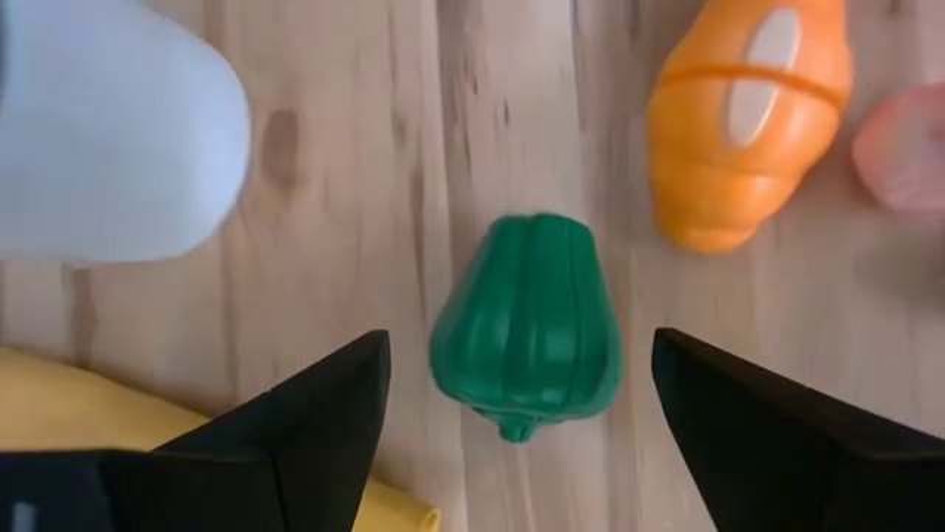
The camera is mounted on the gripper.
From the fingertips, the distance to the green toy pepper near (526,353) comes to 0.5 cm.
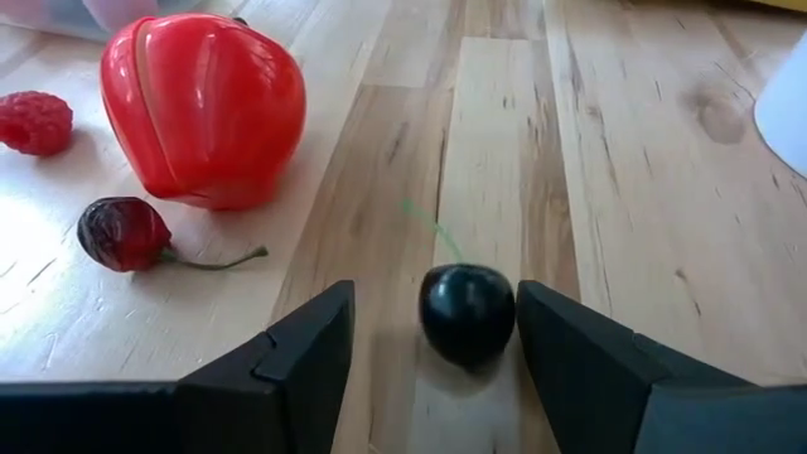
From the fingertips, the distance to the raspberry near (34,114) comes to 17.0 cm.
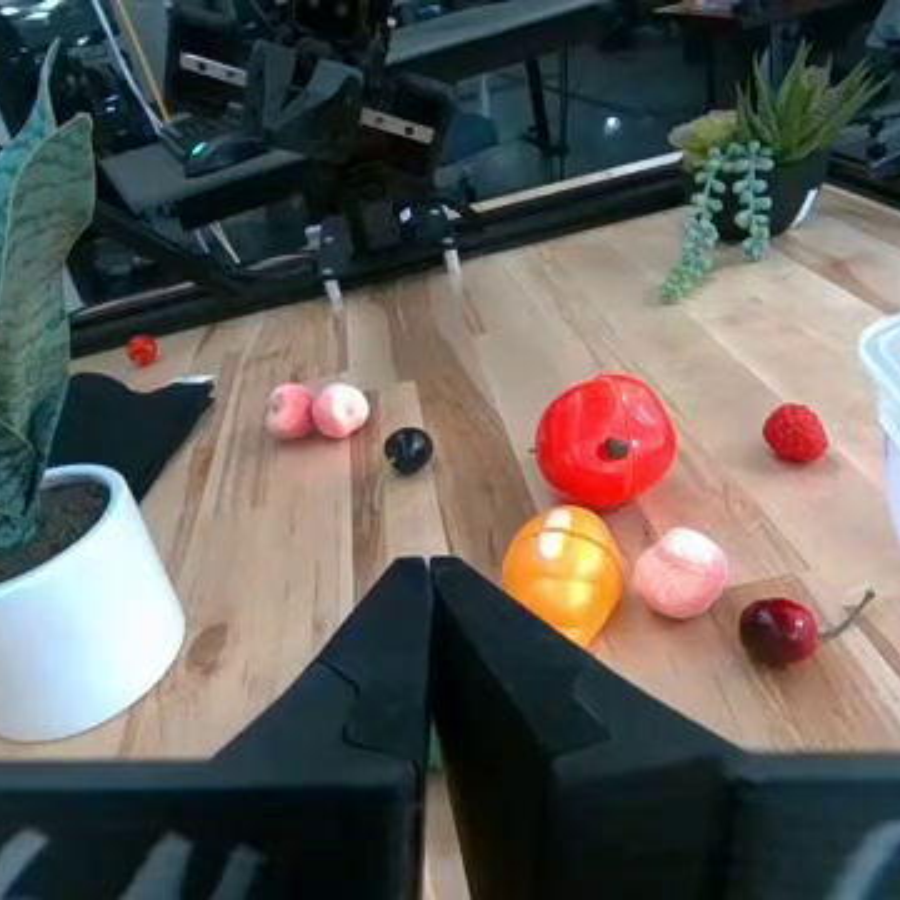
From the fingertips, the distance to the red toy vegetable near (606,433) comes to 25.7 cm.
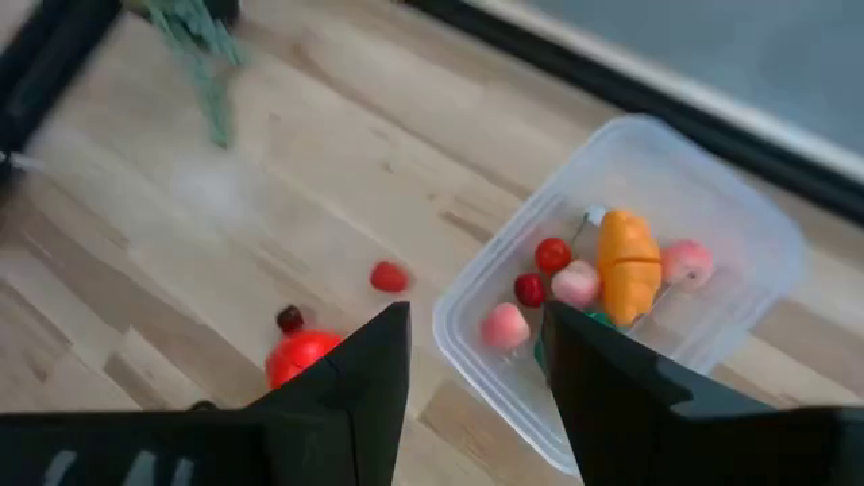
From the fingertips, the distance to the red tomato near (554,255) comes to 20.0 cm.
